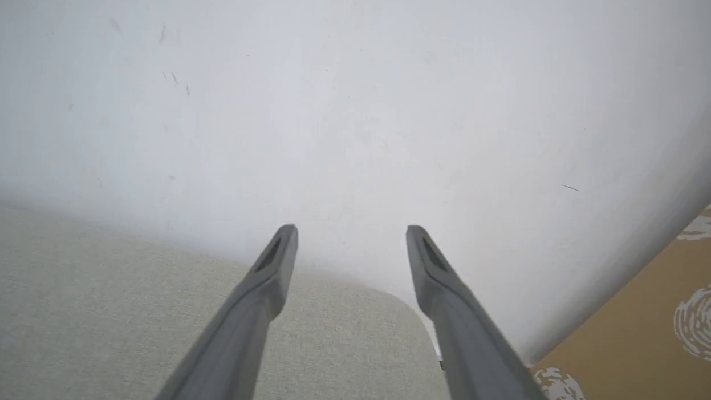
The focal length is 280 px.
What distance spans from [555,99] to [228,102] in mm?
498

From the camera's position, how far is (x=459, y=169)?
0.482 metres

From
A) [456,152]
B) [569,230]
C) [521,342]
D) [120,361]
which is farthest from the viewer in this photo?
[521,342]

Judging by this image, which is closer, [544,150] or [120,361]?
[120,361]

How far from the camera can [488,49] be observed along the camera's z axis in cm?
39.0

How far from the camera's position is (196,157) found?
0.448 m

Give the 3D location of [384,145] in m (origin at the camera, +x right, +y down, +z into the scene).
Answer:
(0.045, -0.088, 0.453)

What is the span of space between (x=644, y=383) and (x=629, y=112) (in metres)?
0.467

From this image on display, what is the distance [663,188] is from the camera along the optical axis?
0.523 m

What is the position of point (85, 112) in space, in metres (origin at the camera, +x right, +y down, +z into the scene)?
(-0.406, -0.131, 0.403)

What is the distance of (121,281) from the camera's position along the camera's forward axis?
324mm

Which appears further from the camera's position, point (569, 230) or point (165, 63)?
point (569, 230)

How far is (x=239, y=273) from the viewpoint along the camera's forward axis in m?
0.405

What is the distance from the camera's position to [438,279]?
0.080 meters

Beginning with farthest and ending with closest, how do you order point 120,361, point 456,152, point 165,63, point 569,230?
point 569,230, point 456,152, point 165,63, point 120,361

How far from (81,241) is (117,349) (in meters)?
0.194

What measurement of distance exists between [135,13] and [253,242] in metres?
0.385

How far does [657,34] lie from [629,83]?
7.3 cm

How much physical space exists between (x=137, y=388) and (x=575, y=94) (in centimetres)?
65.4

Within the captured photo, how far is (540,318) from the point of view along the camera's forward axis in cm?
69.2

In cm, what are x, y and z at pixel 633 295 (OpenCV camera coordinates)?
(52.9, 18.2, 51.8)

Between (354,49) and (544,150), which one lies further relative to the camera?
(544,150)

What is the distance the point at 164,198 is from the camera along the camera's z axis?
1.580 feet
